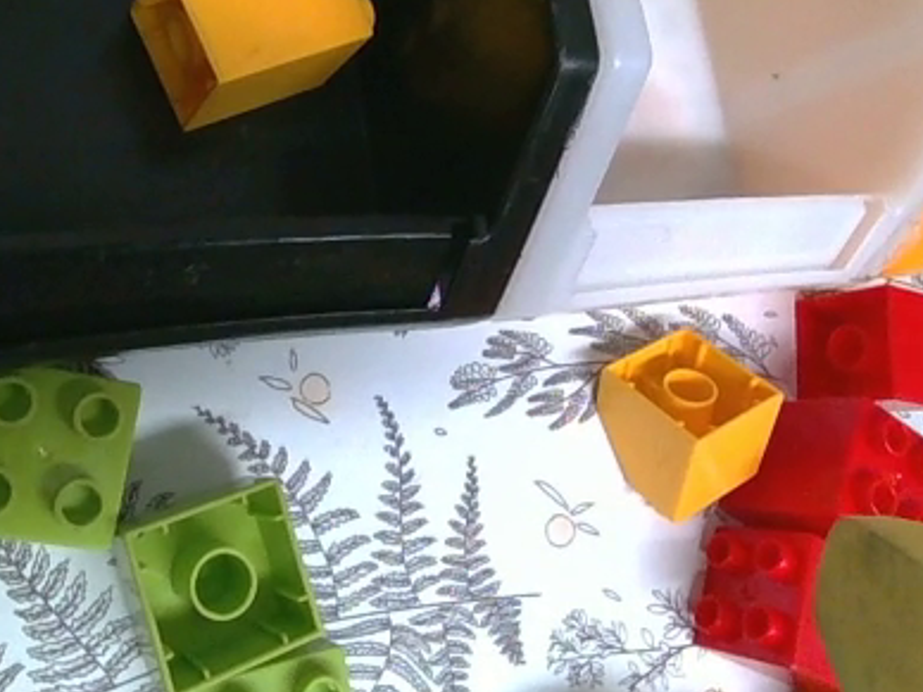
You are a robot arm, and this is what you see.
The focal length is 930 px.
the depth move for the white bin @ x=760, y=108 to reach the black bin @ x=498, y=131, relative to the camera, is closer
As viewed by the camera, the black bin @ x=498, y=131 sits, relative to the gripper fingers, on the right.
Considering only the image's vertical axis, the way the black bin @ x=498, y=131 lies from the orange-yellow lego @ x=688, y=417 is up.
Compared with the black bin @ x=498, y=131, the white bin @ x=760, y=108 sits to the right in the photo.
